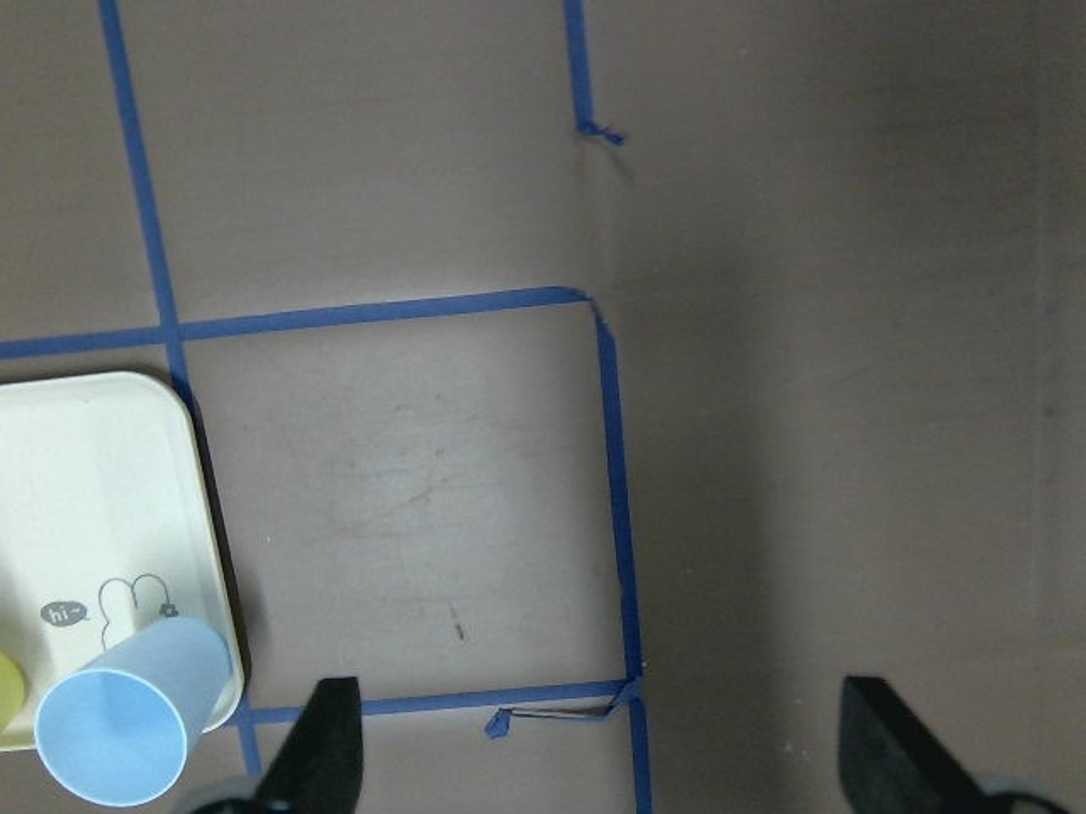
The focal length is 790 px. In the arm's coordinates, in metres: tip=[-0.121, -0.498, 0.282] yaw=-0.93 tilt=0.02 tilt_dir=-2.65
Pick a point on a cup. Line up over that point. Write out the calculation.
Cup: pixel (119, 724)
Where the gripper would land: (574, 444)
Offset right in the image ≈ -0.258 m
Offset up in the image ≈ -0.150 m
Image right, in the arm's axes = (cos(yaw), sin(yaw)) = (cos(-0.93), sin(-0.93)) = (0.598, -0.802)
Image up, in the arm's axes = (-sin(yaw), cos(yaw)) = (0.802, 0.598)
Move = offset right × image right + offset up × image up = -0.258 × (0.598, -0.802) + (-0.150) × (0.802, 0.598) = (-0.275, 0.117) m
Target = tip + move = (-0.121, -0.498) + (-0.275, 0.117) = (-0.396, -0.381) m
Length of the move = √((-0.275)² + 0.117²) = 0.299 m
Already lined up (within 0.02 m)? 0.299 ≥ 0.02, so no
